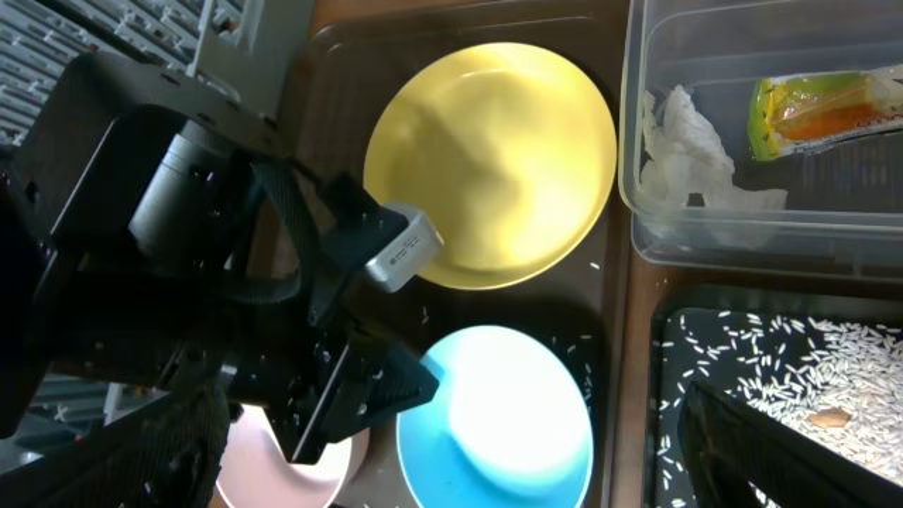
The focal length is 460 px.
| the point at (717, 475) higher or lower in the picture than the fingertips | lower |
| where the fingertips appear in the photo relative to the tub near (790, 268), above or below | below |
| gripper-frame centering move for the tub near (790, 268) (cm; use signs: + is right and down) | 20, 5 |
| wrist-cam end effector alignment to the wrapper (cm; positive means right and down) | 21, -3 |
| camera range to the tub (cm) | 26 |
